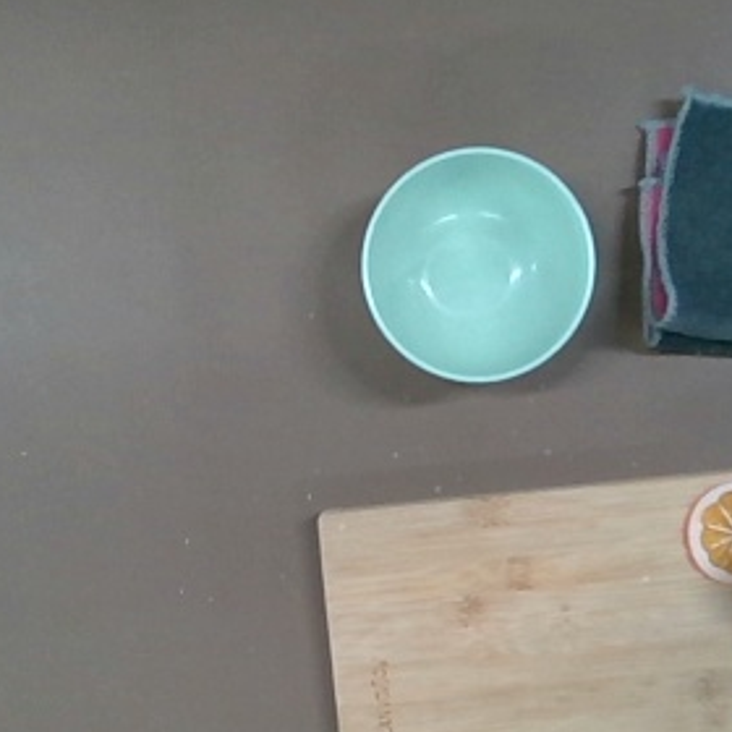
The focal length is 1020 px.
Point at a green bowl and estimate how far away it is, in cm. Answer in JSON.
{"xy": [479, 262], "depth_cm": 55.9}
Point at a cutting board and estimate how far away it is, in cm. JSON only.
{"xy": [537, 647], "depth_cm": 57.2}
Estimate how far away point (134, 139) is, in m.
0.573
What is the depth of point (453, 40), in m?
0.566
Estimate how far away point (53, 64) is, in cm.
57.1
